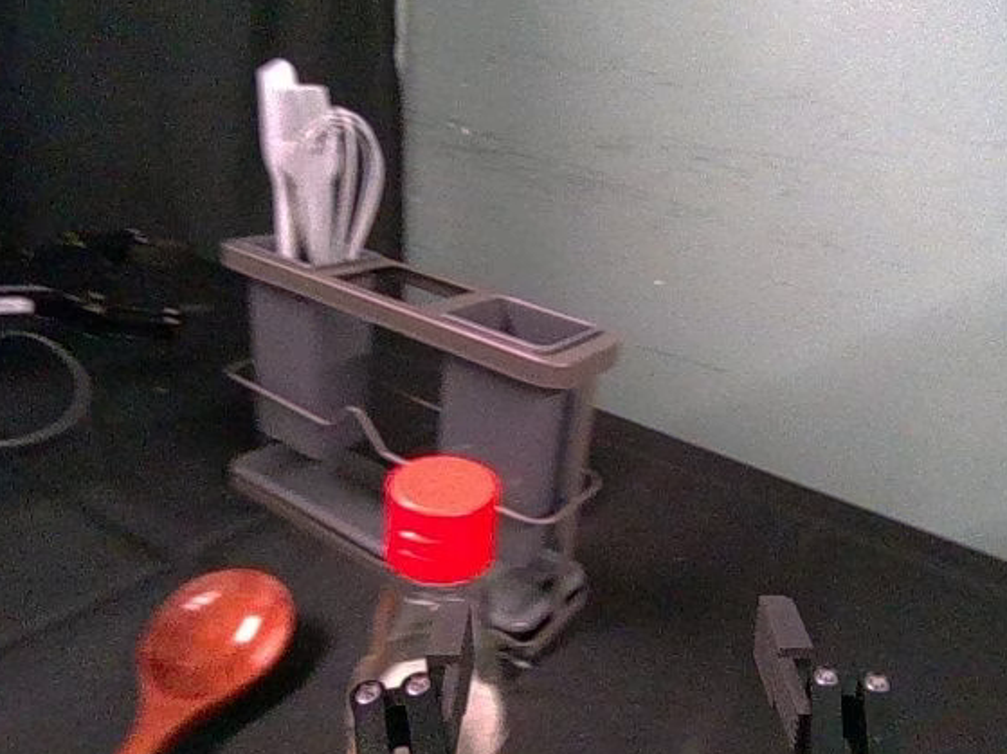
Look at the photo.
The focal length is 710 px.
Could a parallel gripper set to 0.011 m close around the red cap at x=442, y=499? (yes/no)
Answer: No.
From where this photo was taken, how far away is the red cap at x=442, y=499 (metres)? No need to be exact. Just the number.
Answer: 0.18
